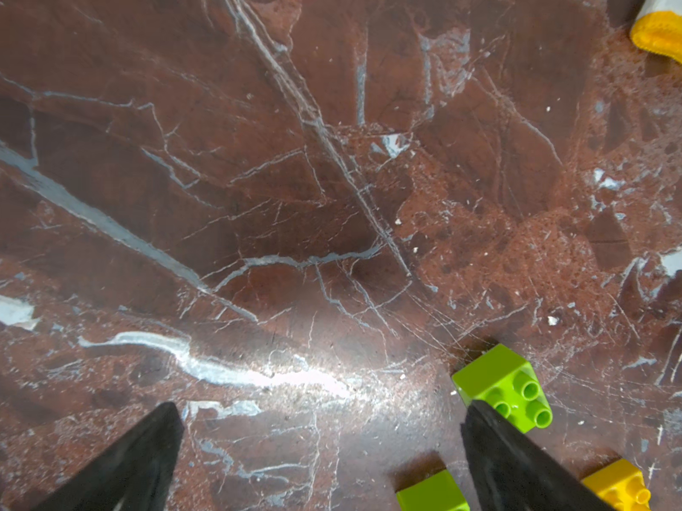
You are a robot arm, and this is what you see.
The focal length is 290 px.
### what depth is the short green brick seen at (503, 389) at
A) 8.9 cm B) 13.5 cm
B) 13.5 cm

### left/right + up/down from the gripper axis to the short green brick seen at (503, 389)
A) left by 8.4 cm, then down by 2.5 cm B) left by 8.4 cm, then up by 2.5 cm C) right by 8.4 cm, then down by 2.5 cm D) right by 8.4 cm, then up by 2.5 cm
C) right by 8.4 cm, then down by 2.5 cm

